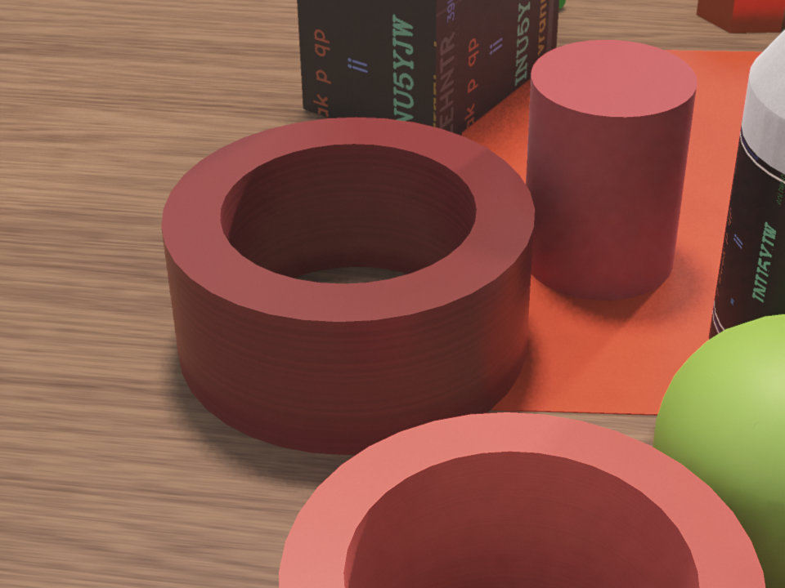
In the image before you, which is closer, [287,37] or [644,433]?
[644,433]

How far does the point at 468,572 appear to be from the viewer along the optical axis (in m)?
0.356

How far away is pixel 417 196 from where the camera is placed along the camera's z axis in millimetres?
452

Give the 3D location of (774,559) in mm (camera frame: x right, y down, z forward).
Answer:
(90, 62, 330)

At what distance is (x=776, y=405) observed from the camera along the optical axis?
0.326m

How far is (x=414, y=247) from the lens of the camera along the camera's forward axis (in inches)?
18.30

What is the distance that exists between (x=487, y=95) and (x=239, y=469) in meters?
0.218

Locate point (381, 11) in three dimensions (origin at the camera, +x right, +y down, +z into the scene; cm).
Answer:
(-0.4, -10.3, 51.5)

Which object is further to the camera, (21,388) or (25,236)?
(25,236)

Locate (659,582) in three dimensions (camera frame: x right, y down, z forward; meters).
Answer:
(0.062, 0.067, 0.327)

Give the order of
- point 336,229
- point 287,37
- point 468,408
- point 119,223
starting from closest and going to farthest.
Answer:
point 468,408 → point 336,229 → point 119,223 → point 287,37

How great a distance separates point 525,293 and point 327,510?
0.394 feet

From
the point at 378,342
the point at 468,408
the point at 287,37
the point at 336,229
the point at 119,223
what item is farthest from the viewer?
the point at 287,37

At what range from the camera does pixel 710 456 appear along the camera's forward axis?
33.1 cm

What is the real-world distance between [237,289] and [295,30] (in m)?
0.266

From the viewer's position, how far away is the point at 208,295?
38.6cm

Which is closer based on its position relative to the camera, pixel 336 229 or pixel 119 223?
pixel 336 229

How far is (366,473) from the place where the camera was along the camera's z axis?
0.327m

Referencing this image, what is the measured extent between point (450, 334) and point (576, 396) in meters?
0.056

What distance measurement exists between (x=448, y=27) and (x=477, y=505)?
0.225 m

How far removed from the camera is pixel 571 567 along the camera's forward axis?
0.351 metres

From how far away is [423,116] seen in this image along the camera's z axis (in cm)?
52.9

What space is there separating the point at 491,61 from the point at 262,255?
0.145 m
